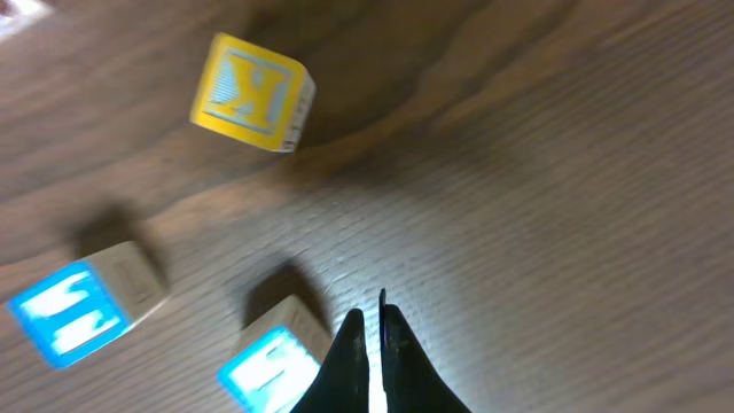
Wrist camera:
Input: Give me the depth of pixel (147, 145).
Output: 0.154 meters
Input: Find the distance between pixel (672, 244) and the camera.
Output: 0.163 meters
Input: Between pixel (546, 259) and pixel (86, 314), what's closest to the camera?
Output: pixel (86, 314)
Input: Distance of pixel (690, 104) from the lens?
Output: 0.156 meters
Input: How far off is pixel (401, 244) from whoever took this picture?
Output: 0.161 meters
Input: How far away from the viewer does pixel (235, 181) sit?
Output: 0.156 meters
Input: So how far is pixel (147, 145) from pixel (235, 181)?
Output: 0.039 meters
Input: What's the as-the-crow-flies distance from pixel (672, 244) to pixel (546, 259)?
Output: 0.057 meters
